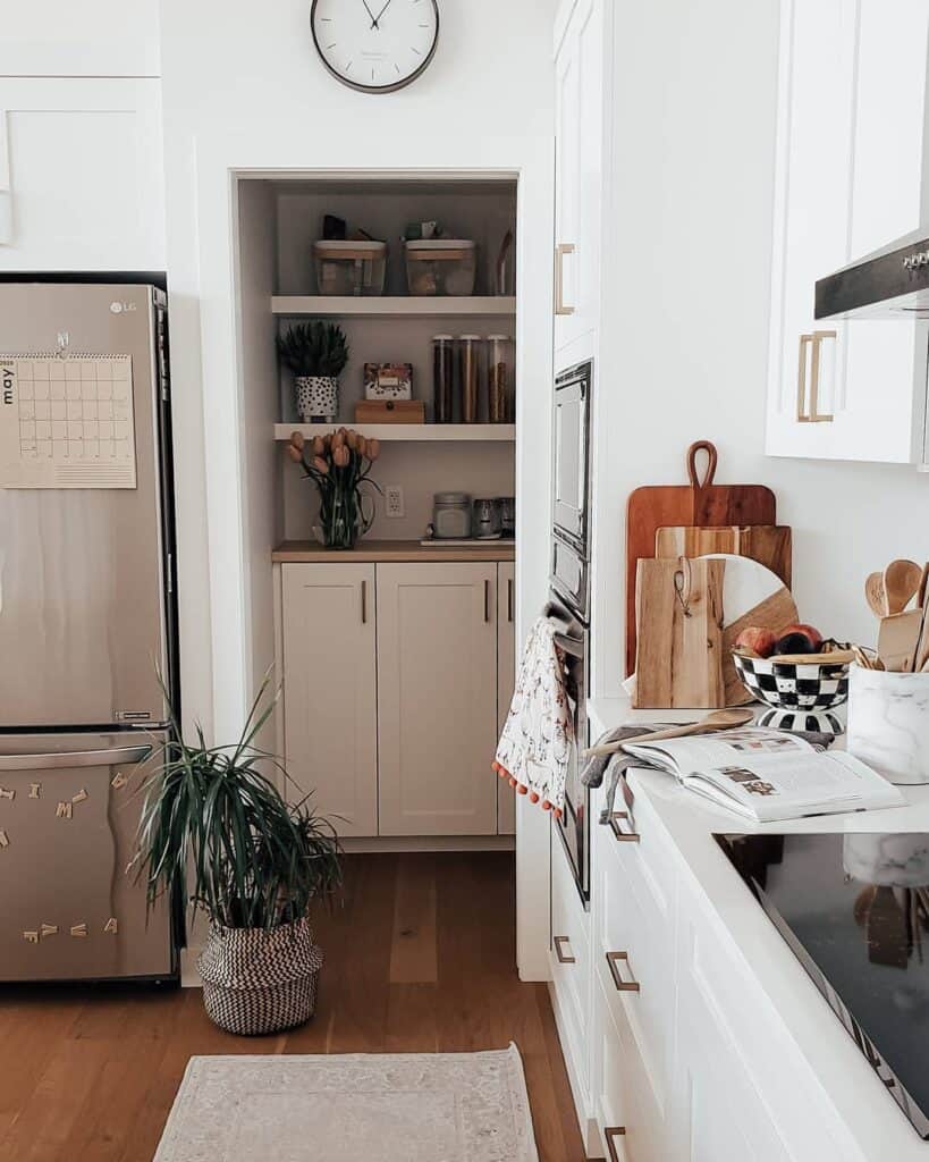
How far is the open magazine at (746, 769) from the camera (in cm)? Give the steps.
Endpoints: (624, 744), (901, 802)
Physical size ≈ 37.7 cm
Size in pixels = √((901 − 624)² + (802 − 744)²) = 283 px
Focal length ≈ 1180 px
Depth = focal length × physical size ÷ size in pixels = 1180 × 37.7 ÷ 283 = 157.2 cm
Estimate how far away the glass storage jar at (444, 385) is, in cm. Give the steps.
Endpoints: (444, 336), (444, 424)
Physical size ≈ 29.1 cm
Size in pixels = 424 − 336 = 88 px
Depth = focal length × physical size ÷ size in pixels = 1180 × 29.1 ÷ 88 = 390.2 cm
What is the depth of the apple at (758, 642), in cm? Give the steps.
Endpoints: (735, 642), (775, 642)
Physical size ≈ 6.4 cm
Size in pixels = 775 − 735 = 40 px
Depth = focal length × physical size ÷ size in pixels = 1180 × 6.4 ÷ 40 = 188.8 cm
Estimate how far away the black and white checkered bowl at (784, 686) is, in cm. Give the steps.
Endpoints: (736, 674), (849, 678)
Physical size ≈ 17.1 cm
Size in pixels = √((849 − 736)² + (678 − 674)²) = 113 px
Depth = focal length × physical size ÷ size in pixels = 1180 × 17.1 ÷ 113 = 178.6 cm
